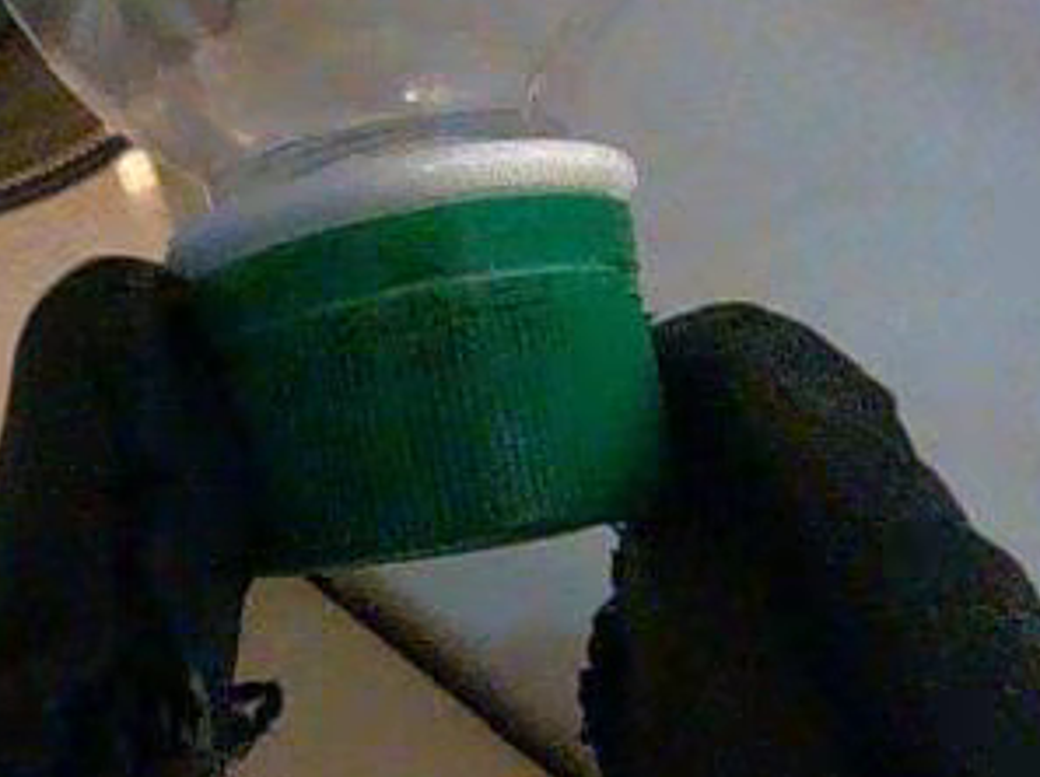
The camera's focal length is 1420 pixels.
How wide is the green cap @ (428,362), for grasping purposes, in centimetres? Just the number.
2.5
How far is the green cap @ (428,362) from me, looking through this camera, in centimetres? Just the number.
7.9
